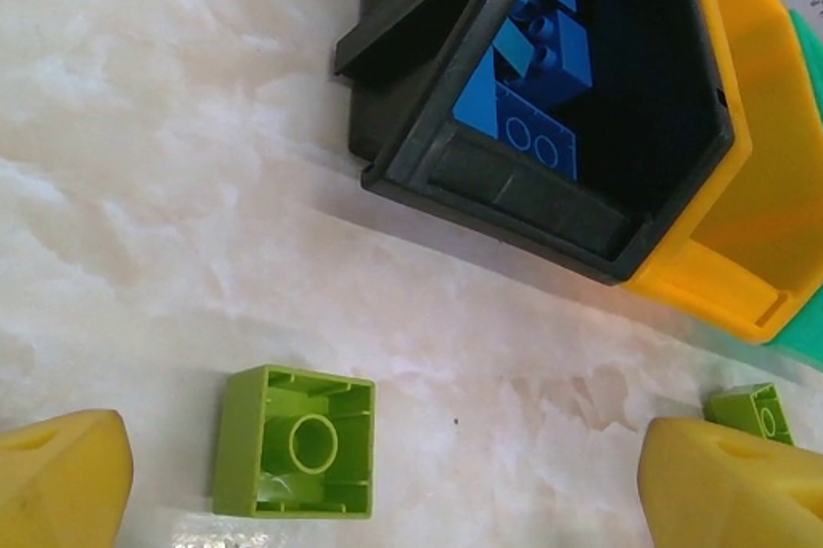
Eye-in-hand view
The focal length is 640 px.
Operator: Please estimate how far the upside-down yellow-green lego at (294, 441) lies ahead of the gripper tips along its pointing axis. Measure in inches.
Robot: 1.7 inches
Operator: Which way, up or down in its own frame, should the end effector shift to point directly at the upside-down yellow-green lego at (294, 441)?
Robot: down
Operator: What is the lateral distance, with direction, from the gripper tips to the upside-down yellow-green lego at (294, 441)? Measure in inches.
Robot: 0.8 inches left
